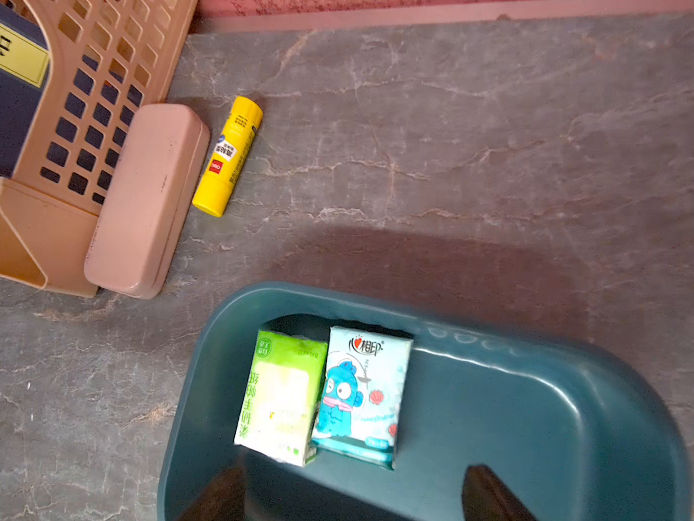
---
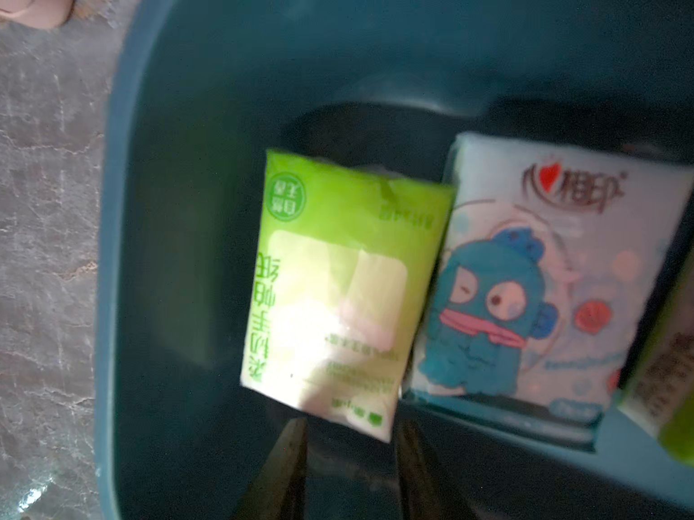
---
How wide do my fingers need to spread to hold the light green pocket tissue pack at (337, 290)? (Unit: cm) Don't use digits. Five centimetres.
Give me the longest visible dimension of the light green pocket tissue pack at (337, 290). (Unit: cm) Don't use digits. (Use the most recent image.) Seven centimetres.
